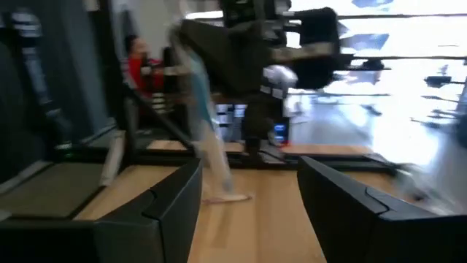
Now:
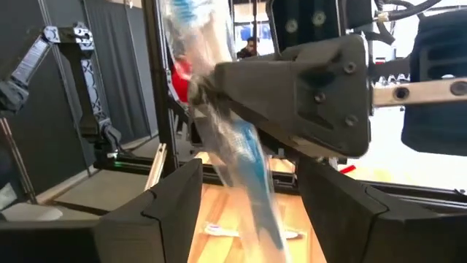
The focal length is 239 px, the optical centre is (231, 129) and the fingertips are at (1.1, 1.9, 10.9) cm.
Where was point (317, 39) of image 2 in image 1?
[244, 21]
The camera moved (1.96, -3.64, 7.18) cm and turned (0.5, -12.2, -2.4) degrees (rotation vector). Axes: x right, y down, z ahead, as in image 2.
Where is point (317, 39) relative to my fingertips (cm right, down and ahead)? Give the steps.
In image 1: (244, 21)
Lens distortion: too large to triangulate
Depth by eye ≈ 15.2 cm
Right of the camera = (x - centre x) * depth / focal length = (317 - 231) * 15.2 / 239 = 5.5 cm
Down from the camera = (y - centre y) * depth / focal length = (39 - 129) * 15.2 / 239 = -5.7 cm
From the fingertips = (right, down, depth) - fingertips = (5.5, -5.7, 15.2) - (1.1, 1.9, 10.9) = (4.4, -7.6, 4.3) cm
Between the fingers? no
